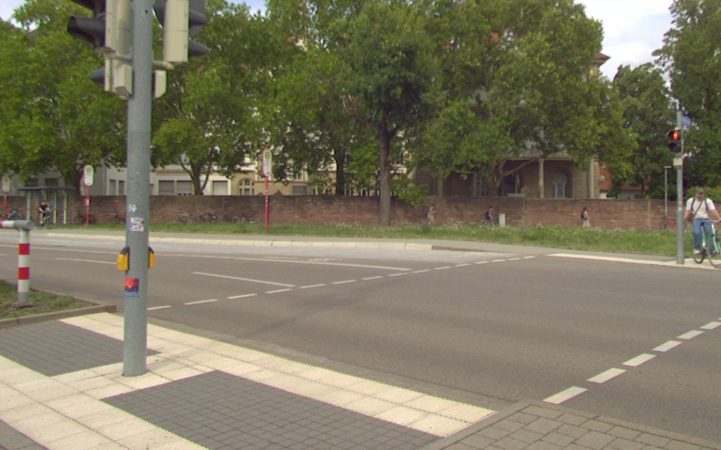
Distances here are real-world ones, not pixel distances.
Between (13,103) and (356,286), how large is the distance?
144 feet

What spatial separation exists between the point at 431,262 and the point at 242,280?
15.5ft

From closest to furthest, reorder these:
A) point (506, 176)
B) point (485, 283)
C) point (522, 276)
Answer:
point (485, 283), point (522, 276), point (506, 176)

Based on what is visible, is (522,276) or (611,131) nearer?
(522,276)

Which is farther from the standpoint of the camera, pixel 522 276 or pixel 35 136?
pixel 35 136

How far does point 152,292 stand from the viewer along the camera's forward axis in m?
10.6

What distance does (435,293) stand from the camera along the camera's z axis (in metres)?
10.0

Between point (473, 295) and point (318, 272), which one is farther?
point (318, 272)

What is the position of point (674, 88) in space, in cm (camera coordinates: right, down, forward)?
(3119, -1312, 6170)

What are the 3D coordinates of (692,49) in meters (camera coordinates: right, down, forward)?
(30.20, -15.48, 56.34)

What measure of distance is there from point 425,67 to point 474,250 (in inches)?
473

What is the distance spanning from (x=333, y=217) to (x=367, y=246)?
1069 inches

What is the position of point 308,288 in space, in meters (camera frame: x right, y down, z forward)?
(-0.83, 1.00, 10.54)

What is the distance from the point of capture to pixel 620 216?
149ft

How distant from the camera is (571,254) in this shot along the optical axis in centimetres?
1734

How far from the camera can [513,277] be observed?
1187cm

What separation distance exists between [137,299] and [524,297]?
5793mm

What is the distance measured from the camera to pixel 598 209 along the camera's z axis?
45.4m

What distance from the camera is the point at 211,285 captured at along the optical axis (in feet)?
37.2

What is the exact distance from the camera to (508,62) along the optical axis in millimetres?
41493

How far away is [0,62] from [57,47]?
4.94 m

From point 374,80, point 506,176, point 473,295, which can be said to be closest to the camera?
point 473,295

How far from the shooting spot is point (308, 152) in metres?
45.9
